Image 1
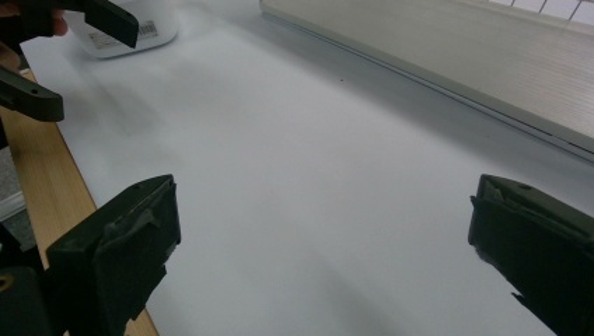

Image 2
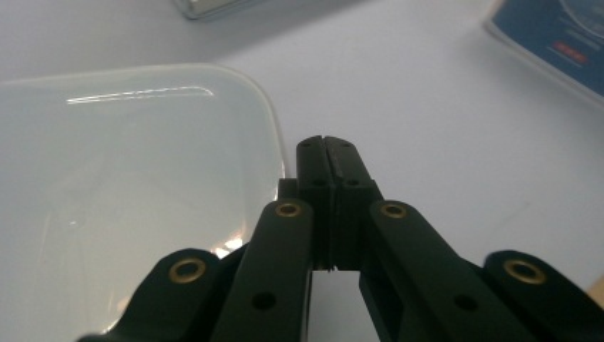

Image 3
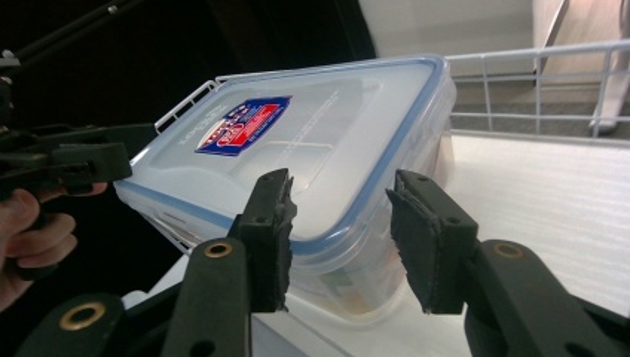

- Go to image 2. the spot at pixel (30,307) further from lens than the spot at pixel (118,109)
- no
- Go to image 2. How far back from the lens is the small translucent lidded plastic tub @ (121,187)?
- 15.9 centimeters
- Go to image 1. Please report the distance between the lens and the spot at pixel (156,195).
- 7.8 centimeters
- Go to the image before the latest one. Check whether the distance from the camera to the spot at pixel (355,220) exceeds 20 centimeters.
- no
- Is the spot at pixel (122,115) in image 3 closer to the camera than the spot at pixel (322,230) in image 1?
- no
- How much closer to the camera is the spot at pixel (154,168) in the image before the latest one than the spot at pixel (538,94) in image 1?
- 5.7 centimeters
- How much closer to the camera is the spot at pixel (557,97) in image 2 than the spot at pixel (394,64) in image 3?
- 4.5 centimeters
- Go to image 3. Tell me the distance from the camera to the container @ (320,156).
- 19.9 centimeters
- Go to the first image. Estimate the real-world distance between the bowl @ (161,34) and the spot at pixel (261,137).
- 20.7 centimeters
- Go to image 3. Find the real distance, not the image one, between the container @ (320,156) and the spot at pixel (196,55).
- 118.3 centimeters
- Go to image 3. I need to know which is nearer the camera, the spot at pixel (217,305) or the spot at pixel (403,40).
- the spot at pixel (217,305)
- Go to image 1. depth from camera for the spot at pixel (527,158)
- 20.3 centimeters
